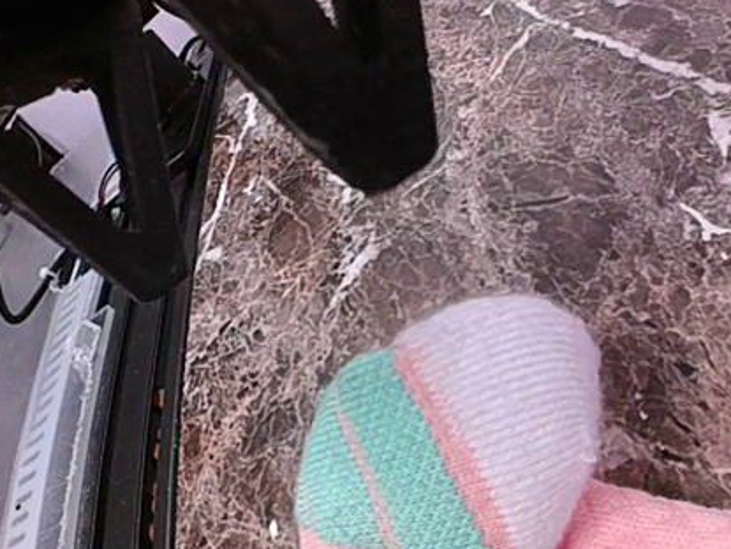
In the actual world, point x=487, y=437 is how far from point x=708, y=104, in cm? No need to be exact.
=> Around 14 cm.
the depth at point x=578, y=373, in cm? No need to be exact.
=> Around 9 cm.
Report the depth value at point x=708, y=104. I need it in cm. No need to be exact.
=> Around 16 cm.
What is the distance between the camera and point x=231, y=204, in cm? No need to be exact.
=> Around 29 cm.
